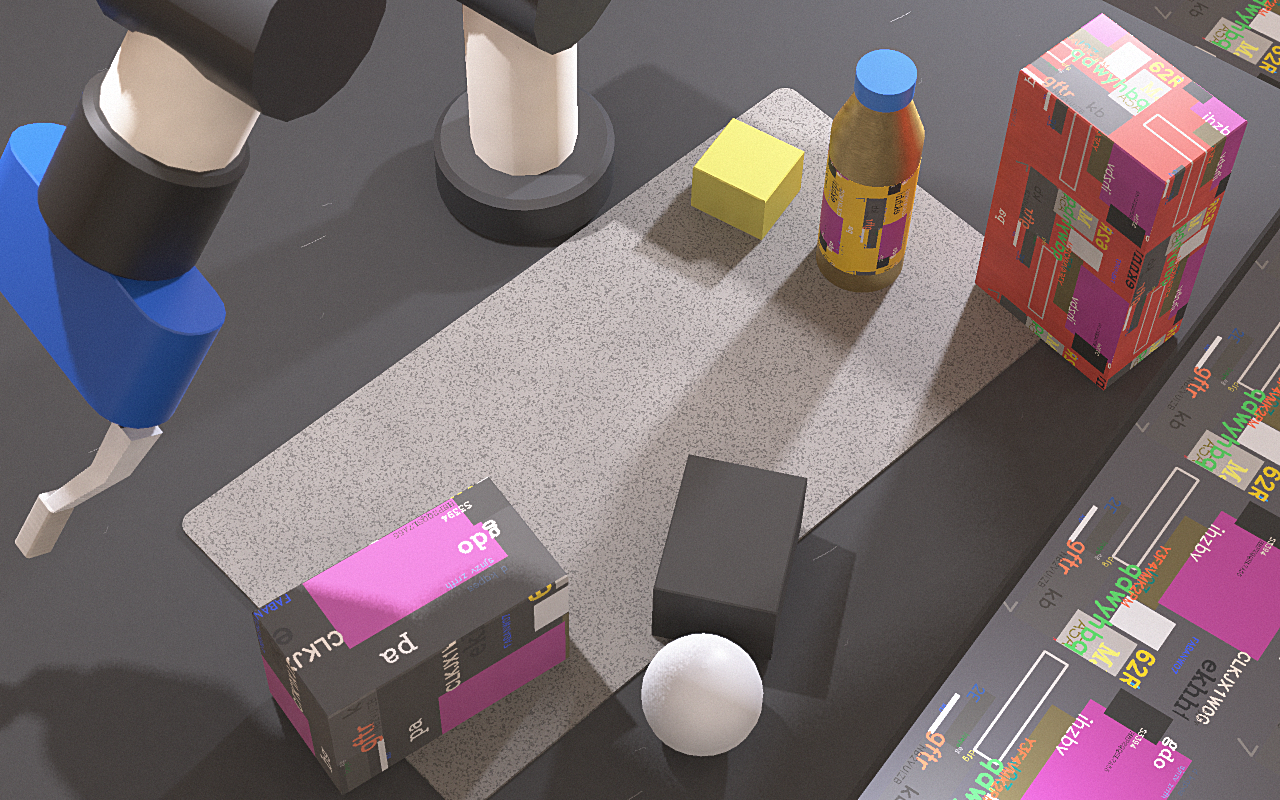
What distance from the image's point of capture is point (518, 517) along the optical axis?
1.130 meters

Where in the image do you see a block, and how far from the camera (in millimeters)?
[747,178], 1307 millimeters

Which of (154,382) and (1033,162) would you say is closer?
(154,382)

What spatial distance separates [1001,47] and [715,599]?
1.435ft

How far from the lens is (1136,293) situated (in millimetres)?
1207

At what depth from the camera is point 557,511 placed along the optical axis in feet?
4.016

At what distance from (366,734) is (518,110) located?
347mm

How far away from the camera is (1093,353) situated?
1259 millimetres

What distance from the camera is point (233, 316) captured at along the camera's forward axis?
1.293m

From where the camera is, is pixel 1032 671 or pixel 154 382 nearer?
pixel 154 382

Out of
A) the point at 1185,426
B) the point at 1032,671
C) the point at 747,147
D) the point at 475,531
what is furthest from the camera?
the point at 1185,426

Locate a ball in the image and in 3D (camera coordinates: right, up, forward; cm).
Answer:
(702, 695), at (2.8, -13.4, 110.8)

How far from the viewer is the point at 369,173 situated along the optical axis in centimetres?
135.1

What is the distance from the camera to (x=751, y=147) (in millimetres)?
1320

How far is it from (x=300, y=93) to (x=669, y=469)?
392 mm

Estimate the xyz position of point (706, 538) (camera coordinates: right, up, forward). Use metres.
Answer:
(0.032, -0.066, 1.163)

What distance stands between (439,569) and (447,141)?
0.299 metres

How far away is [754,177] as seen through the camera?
4.290ft

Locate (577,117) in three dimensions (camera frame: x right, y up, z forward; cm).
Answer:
(-3.4, 15.4, 133.0)
